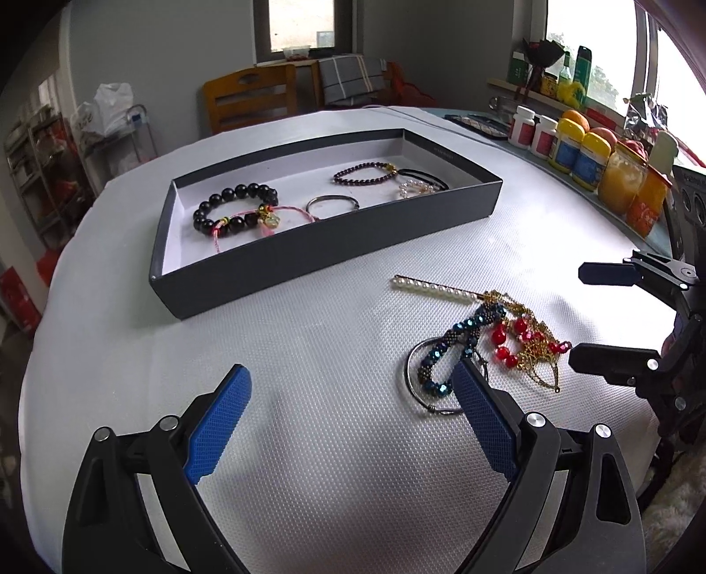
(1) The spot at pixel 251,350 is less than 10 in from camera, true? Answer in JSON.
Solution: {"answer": true}
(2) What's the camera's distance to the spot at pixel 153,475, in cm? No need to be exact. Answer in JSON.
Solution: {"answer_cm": 4}
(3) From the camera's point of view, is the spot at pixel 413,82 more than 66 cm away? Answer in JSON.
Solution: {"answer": true}
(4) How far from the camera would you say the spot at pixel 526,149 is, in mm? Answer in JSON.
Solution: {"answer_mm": 442}
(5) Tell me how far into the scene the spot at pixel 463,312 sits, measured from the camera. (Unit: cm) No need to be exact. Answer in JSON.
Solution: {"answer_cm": 17}
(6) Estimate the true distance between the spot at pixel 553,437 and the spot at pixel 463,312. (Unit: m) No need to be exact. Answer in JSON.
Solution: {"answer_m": 0.12}
